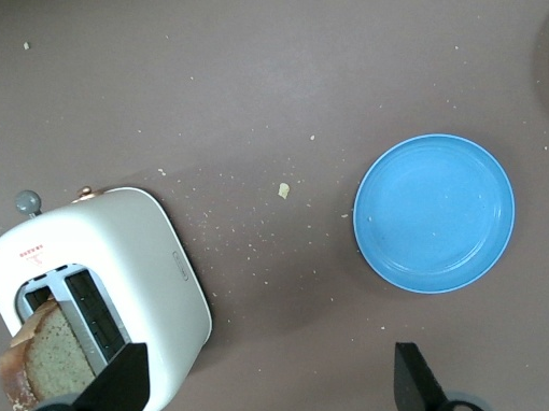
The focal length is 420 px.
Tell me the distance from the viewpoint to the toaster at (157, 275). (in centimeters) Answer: about 44 centimeters
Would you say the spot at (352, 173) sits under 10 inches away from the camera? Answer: no
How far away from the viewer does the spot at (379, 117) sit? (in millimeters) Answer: about 507 millimeters
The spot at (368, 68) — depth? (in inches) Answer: about 20 inches
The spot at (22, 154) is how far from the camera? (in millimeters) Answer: about 543 millimeters
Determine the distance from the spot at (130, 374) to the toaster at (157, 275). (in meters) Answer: about 0.31 meters
